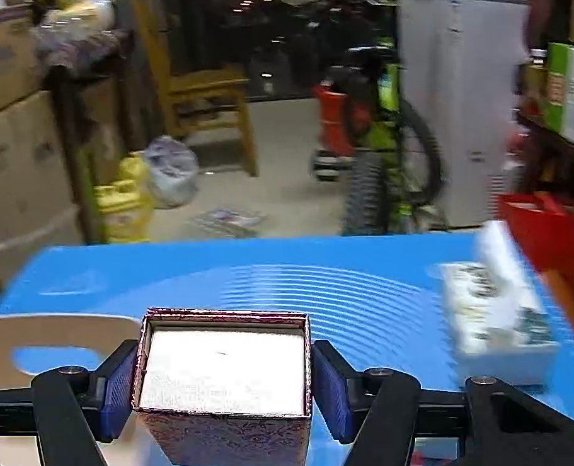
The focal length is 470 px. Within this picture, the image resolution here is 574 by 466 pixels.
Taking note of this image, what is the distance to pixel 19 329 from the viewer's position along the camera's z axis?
0.324 m

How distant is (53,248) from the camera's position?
0.661 meters

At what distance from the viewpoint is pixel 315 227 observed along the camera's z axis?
1.642 meters

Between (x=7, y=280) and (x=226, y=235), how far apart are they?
2.611ft

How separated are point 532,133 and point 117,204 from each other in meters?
1.293

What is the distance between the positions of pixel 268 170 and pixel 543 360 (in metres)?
1.848

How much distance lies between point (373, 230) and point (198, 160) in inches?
68.13

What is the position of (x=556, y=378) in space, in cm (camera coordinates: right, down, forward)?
(26.5, 13.7, 38.8)

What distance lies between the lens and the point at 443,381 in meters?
0.403

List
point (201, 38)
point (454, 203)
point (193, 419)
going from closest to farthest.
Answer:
point (193, 419) < point (454, 203) < point (201, 38)

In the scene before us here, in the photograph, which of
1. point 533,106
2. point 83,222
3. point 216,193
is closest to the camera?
point 533,106

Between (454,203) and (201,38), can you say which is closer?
(454,203)

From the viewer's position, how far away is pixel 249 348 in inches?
4.82

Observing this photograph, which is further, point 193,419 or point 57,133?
point 57,133

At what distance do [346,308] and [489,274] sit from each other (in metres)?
0.165

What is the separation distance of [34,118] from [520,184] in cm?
131.7

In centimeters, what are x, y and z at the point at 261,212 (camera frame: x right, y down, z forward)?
(-9.4, -7.7, 177.1)

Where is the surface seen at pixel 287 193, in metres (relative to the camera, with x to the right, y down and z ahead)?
(0.001, -0.163, 1.919)

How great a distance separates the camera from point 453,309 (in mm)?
419

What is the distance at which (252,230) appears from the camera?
1.615 metres

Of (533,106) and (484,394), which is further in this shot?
(533,106)

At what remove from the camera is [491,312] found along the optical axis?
368 millimetres

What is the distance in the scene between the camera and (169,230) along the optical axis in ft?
5.450
